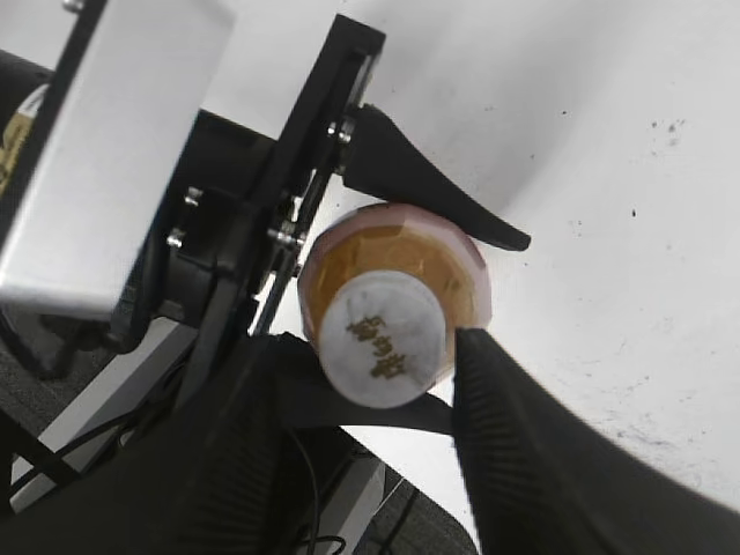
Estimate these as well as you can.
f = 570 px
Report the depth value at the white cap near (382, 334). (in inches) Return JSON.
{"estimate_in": 4.8}
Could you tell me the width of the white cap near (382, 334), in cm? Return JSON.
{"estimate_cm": 2.8}
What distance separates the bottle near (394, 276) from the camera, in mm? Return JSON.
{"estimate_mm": 126}
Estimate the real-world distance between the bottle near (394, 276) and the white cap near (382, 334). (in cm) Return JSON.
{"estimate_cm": 1.3}
